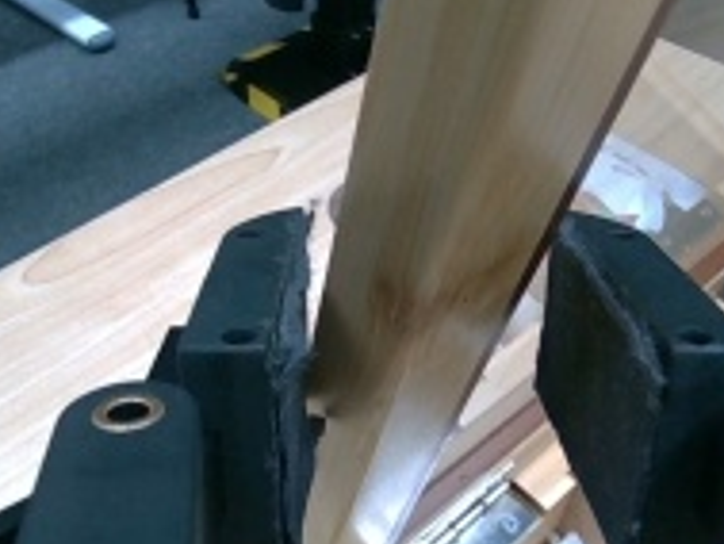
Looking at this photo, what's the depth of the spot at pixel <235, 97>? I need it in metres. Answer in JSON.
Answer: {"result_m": 1.630}
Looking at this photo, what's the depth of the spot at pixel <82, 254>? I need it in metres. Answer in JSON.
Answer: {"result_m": 0.357}
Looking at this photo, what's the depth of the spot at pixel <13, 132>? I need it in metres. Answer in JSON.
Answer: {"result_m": 1.521}
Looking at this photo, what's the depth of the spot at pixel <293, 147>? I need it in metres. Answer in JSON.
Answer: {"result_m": 0.421}
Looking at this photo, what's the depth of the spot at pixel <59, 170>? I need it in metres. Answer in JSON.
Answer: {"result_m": 1.445}
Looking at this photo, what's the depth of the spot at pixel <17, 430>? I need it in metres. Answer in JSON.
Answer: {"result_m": 0.292}
